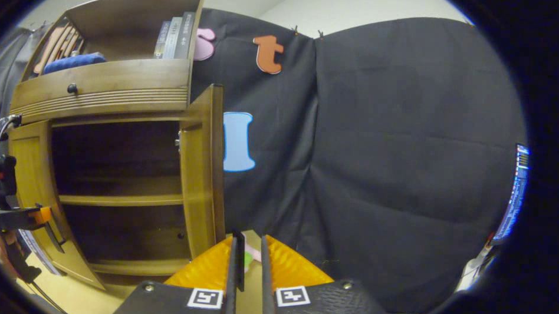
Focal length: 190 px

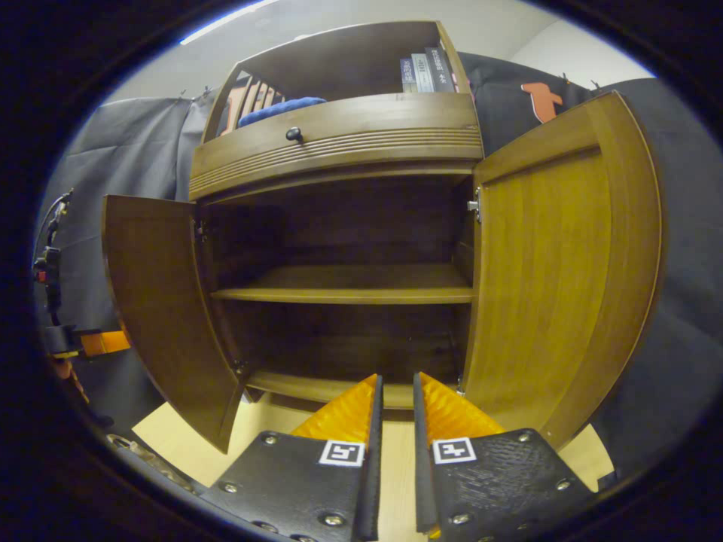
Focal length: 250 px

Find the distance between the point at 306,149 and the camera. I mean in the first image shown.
I'd say 1.063 metres.
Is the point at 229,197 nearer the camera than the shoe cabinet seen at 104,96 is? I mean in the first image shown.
No.
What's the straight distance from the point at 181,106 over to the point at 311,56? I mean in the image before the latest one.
They're about 1.023 metres apart.
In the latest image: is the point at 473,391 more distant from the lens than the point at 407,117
Yes.
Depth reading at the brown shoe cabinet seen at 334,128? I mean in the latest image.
About 0.313 metres from the camera.
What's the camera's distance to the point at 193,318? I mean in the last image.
Roughly 0.388 metres.
